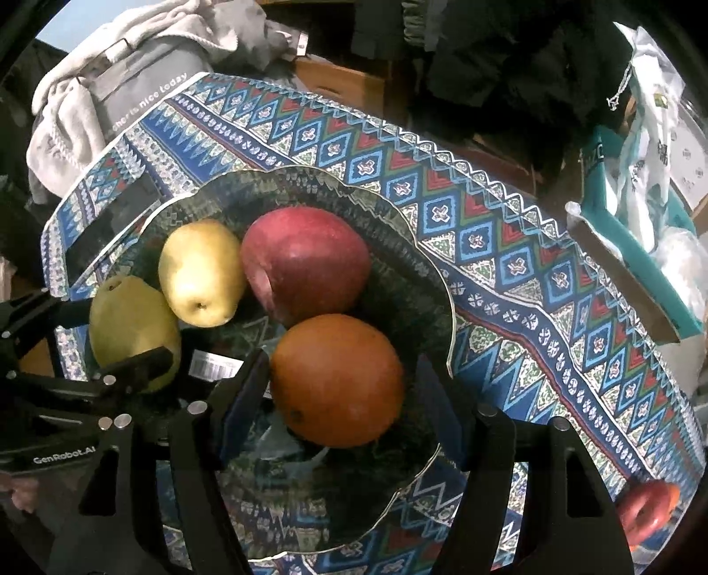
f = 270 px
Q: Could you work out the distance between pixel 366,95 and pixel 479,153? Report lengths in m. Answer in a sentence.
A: Measured in 3D, the distance from pixel 366,95 to pixel 479,153 is 0.319 m.
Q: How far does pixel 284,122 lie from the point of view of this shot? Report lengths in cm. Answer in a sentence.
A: From the lens, pixel 284,122 is about 24.4 cm away.
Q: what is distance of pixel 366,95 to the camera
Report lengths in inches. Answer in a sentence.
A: Measured from the camera, pixel 366,95 is 22.6 in away.
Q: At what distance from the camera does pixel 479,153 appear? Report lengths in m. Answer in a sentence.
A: Along the camera's viewing axis, pixel 479,153 is 0.526 m out.
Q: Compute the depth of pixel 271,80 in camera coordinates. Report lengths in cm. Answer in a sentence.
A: In this image, the depth of pixel 271,80 is roughly 59.0 cm.
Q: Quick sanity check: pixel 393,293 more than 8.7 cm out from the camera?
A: Yes.
